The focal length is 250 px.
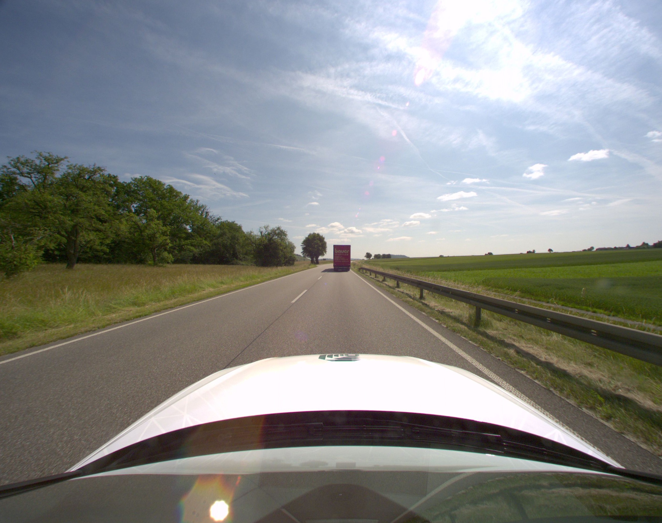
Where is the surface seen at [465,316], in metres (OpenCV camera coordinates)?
(3.27, 1.39, 6.24)

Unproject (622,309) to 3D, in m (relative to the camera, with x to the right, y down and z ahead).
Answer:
(15.11, 2.55, 13.04)

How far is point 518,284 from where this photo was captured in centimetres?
2122

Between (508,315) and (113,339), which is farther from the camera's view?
(113,339)

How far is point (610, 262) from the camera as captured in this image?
45.0 metres

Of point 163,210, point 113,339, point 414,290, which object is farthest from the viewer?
point 163,210

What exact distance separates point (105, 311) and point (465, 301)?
11557 millimetres

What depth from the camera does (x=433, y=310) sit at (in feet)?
23.4

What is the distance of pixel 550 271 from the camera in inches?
1479

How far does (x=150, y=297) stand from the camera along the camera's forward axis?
1061cm

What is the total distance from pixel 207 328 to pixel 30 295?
9.29 metres

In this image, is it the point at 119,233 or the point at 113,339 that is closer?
the point at 113,339

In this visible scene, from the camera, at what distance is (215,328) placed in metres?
5.93

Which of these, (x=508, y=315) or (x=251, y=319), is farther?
(x=251, y=319)

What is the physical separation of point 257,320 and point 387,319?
134 inches

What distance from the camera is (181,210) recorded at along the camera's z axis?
6788 centimetres

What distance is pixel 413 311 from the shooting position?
7.47 meters

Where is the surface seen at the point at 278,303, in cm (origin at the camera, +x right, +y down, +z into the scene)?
(-210, 159, 910)

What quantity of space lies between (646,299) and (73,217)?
41.6 m

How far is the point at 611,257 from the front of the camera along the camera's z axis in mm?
53034

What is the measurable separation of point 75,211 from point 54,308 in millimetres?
23497

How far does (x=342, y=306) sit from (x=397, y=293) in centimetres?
396

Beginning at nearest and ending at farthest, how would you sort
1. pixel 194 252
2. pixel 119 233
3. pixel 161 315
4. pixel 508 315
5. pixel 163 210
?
pixel 508 315 → pixel 161 315 → pixel 119 233 → pixel 163 210 → pixel 194 252
